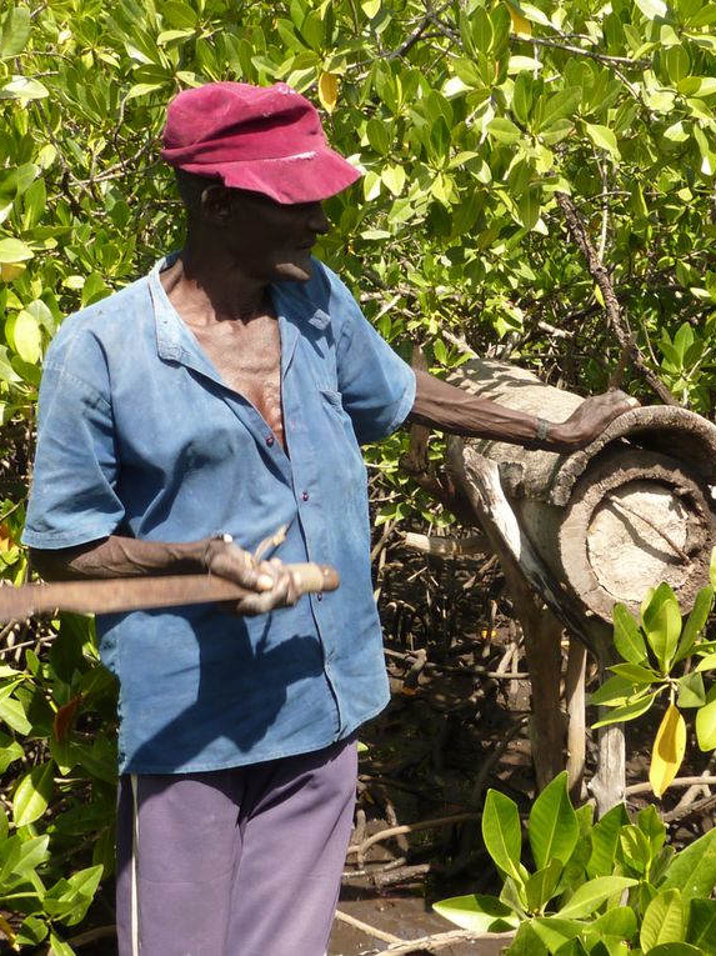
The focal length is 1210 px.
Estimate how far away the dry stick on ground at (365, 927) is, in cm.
298.2
